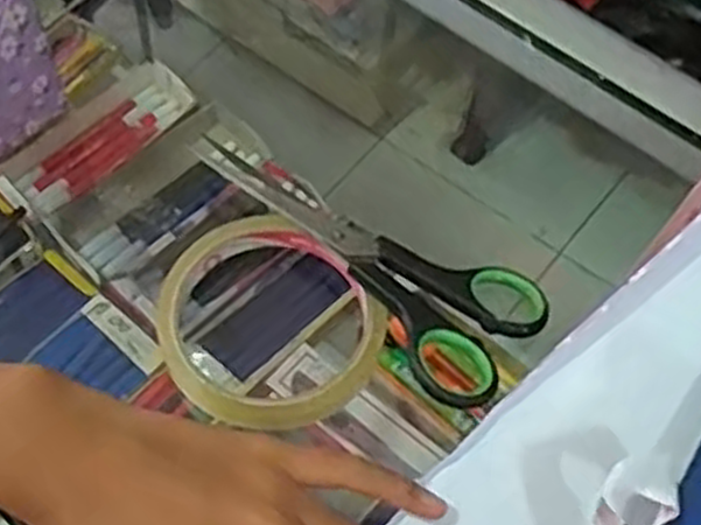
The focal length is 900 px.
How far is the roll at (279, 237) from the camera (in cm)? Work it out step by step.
Opposite edges: (154, 323), (387, 324)
Actual span across the view ≈ 9.3 cm
Span in the image = √((387 − 154)² + (324 − 323)²) = 233 px
Distance = focal length × actual span / span in the image = 900 × 9.3 / 233 = 35.9 cm
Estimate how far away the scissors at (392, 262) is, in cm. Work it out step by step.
Opposite edges: (205, 159), (549, 312)
Actual span across the view ≈ 15.3 cm
Span in the image = √((549 − 205)² + (312 − 159)²) = 376 px
Distance = focal length × actual span / span in the image = 900 × 15.3 / 376 = 36.6 cm
